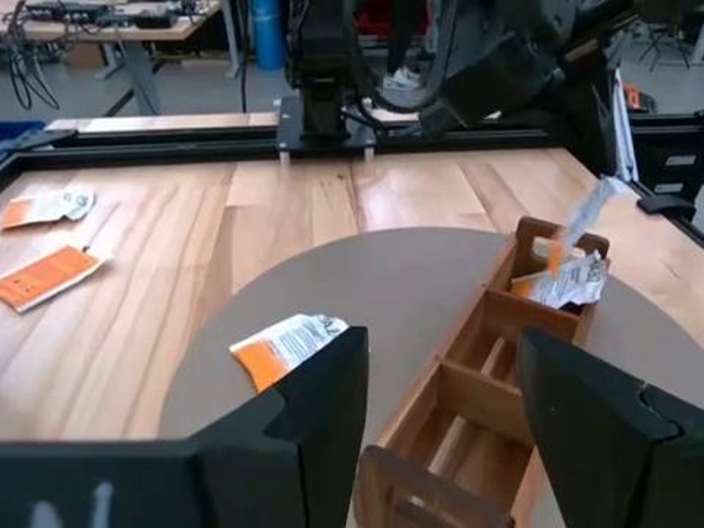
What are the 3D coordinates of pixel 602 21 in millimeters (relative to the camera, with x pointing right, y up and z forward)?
(125, 121, 224)

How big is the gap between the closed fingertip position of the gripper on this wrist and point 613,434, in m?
0.05

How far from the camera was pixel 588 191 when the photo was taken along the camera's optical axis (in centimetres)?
54.2

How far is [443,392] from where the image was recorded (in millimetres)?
277

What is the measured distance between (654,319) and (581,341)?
124 millimetres

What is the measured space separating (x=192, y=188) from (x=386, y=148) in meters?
0.25

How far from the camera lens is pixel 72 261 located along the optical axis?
0.44m

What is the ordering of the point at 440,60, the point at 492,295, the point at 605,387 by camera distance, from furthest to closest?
1. the point at 492,295
2. the point at 440,60
3. the point at 605,387

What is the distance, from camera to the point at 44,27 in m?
1.65

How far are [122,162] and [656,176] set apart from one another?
738 mm

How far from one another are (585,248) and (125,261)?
1.293ft

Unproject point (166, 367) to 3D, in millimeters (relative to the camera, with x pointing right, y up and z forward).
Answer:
(-127, -72, 343)

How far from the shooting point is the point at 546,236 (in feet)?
1.17

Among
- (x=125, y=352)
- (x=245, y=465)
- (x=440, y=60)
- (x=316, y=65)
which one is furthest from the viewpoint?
(x=316, y=65)

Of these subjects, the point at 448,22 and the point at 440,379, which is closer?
the point at 448,22

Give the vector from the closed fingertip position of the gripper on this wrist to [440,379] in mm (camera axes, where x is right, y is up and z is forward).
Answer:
(30, -47, 165)

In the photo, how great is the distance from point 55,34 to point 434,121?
1764 mm

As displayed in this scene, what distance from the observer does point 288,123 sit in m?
0.66

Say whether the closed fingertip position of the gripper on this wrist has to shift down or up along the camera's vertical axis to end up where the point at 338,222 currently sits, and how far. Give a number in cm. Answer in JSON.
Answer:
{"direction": "up", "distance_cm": 6.3}

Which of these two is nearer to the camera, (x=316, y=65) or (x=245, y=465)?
(x=245, y=465)

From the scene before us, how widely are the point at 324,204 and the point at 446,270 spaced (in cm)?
17.3

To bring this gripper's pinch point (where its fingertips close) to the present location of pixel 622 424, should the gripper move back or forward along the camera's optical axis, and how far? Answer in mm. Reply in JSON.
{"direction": "back", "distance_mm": 47}

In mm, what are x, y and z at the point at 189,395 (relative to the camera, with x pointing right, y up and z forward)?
(-104, -85, 318)

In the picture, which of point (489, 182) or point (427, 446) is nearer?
point (427, 446)

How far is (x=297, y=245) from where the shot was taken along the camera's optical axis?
463mm

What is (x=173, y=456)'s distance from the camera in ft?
0.12

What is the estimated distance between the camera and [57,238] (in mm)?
485
